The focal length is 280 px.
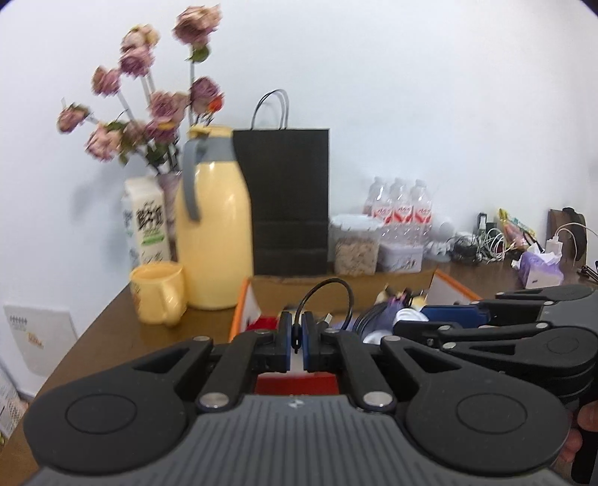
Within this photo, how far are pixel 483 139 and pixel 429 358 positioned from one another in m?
0.950

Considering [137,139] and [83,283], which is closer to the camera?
[137,139]

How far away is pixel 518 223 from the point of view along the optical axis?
0.789m

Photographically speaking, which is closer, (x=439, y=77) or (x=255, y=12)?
(x=255, y=12)

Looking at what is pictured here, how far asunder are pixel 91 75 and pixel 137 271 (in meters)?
0.625

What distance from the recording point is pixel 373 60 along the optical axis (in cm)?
62.0

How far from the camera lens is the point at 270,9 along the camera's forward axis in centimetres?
54.3

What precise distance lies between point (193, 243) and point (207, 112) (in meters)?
0.223

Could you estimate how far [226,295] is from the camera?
1.534 ft

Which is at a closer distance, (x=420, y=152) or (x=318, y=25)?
(x=318, y=25)

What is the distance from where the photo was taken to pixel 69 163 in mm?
573

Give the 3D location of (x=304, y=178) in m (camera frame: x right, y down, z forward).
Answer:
(0.016, -0.151, 0.579)

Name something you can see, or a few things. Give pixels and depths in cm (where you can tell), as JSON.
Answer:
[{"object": "tabletop", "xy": [108, 337], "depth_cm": 35.4}, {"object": "short black cable", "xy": [335, 280]}]

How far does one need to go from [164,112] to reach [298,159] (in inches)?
11.38

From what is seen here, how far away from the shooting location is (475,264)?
0.699 m

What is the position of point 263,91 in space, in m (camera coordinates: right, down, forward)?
(-0.085, -0.395, 0.615)

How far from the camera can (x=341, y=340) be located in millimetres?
96

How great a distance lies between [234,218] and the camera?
0.455m
